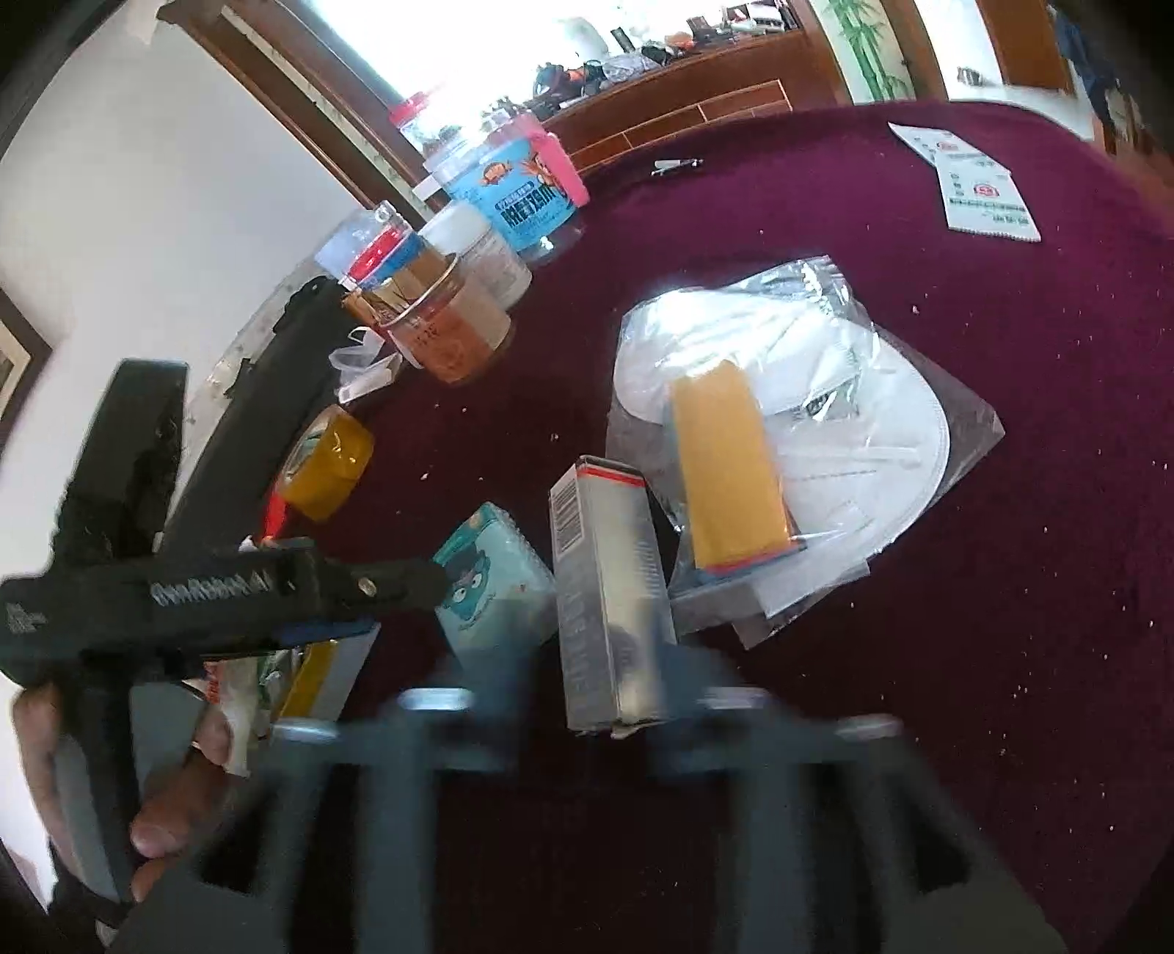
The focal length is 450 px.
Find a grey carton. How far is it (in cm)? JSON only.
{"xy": [610, 595], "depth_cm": 13.4}
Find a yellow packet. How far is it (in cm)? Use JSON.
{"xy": [727, 478], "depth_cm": 14.5}
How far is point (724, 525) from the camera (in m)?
0.140
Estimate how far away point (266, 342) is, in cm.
120.5
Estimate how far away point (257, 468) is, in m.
1.043
